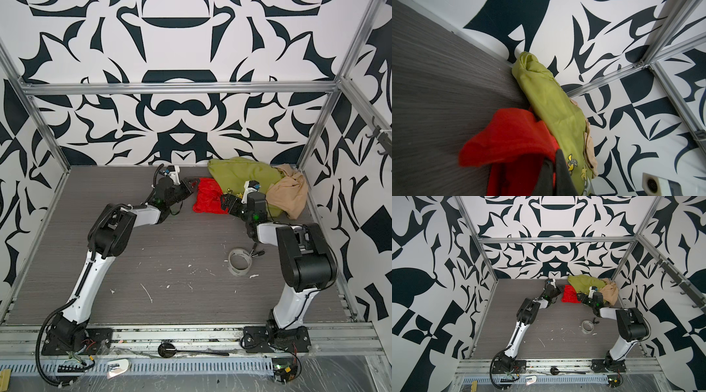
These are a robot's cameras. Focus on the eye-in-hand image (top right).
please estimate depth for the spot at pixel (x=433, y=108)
4.0 inches.

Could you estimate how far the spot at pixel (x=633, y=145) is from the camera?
19.8 inches.

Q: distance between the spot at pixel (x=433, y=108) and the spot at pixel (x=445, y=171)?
2.1 inches.

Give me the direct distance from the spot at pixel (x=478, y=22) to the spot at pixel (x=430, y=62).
4.3 inches.

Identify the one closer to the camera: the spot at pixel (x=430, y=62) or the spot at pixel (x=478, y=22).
The spot at pixel (x=430, y=62).

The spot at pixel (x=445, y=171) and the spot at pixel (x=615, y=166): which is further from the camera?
The spot at pixel (x=615, y=166).

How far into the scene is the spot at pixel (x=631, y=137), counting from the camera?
20.1 inches.

